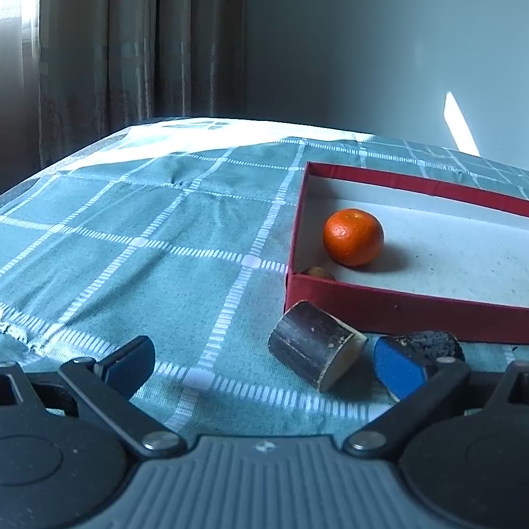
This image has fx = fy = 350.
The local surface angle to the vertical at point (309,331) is 65 deg.
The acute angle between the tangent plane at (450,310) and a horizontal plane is 86 deg.
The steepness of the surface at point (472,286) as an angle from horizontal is 2 deg.
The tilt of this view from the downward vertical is 55 deg.
